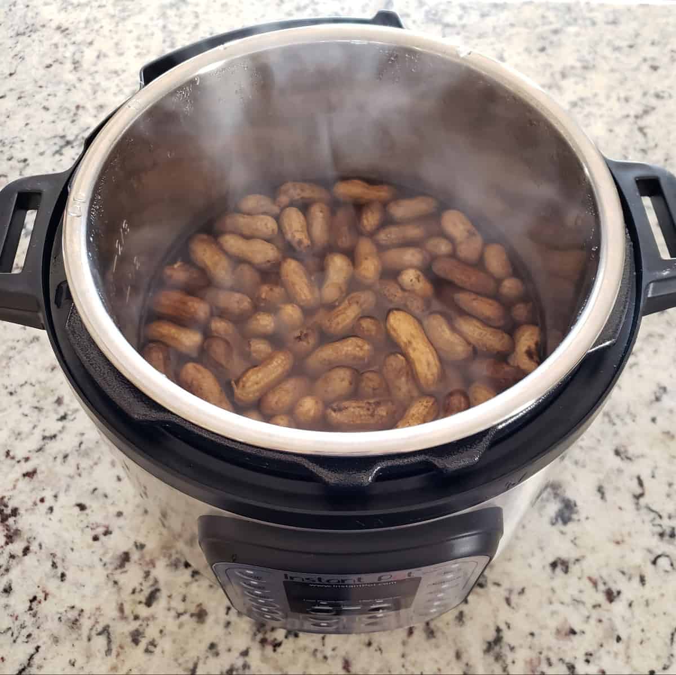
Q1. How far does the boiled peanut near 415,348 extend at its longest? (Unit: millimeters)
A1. 43

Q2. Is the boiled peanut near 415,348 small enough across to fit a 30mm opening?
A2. yes

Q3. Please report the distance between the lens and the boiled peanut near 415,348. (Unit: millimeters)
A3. 509

